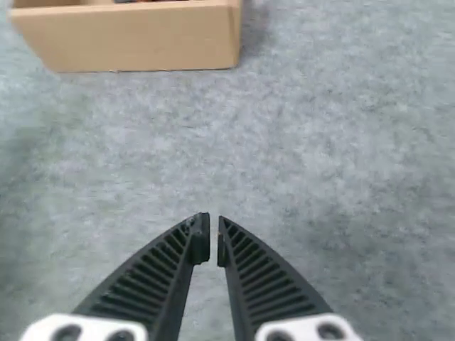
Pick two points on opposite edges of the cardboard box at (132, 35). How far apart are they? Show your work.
True span ≈ 18.7 cm
Edges: (23, 35), (239, 35)
Span in the image = 239 − 23 = 216 px
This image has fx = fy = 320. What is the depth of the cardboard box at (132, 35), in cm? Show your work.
Distance = focal length × true span / span in the image = 320 × 18.7 / 216 = 27.7 cm
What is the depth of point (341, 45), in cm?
29.8
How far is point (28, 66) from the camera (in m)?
0.322
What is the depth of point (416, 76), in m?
0.276
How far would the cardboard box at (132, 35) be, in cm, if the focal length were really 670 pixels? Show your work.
Distance = focal length × true span / span in the image = 670 × 18.7 / 216 = 58.0 cm
